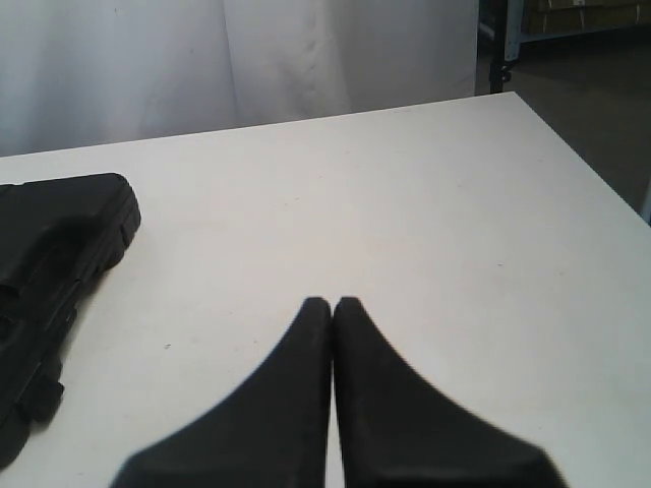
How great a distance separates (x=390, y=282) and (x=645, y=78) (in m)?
2.330

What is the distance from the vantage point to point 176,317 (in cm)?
38.6

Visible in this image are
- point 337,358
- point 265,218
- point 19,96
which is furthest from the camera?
point 19,96

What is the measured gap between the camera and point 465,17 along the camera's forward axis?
76.6cm

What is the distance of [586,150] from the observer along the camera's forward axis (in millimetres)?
1747

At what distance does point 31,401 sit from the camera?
1.009ft

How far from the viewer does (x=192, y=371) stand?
1.119ft

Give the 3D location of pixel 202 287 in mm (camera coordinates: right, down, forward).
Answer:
(-99, 52, 412)

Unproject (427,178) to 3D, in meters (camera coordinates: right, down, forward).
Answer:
(0.106, -0.046, 0.513)

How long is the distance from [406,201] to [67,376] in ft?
1.032

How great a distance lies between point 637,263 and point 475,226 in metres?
0.121

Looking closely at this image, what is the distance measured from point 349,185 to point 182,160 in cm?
22.4

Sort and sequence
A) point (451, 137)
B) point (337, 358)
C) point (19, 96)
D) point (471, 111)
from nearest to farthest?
point (337, 358)
point (451, 137)
point (471, 111)
point (19, 96)

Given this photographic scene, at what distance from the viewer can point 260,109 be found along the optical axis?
0.796m

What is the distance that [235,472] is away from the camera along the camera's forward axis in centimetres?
5.1

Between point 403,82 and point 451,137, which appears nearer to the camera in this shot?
point 451,137

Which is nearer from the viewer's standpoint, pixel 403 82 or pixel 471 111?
pixel 471 111

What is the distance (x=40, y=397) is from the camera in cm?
31.4

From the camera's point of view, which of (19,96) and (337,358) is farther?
(19,96)

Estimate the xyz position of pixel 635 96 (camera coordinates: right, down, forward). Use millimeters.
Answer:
(1261, -518, 2053)

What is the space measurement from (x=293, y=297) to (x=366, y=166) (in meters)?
0.212

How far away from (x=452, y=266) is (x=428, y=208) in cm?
8.5

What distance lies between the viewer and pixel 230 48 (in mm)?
748
